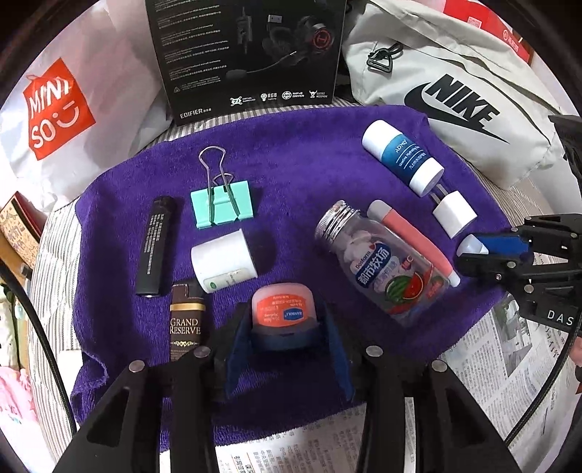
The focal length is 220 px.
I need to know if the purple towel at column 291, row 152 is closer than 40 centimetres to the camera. yes
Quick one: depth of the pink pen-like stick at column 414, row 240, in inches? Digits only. 5.4
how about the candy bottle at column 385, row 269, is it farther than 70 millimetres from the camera yes
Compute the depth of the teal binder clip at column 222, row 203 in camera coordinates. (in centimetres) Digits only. 14.6
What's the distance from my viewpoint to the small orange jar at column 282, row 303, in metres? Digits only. 0.109
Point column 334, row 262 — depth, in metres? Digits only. 0.141
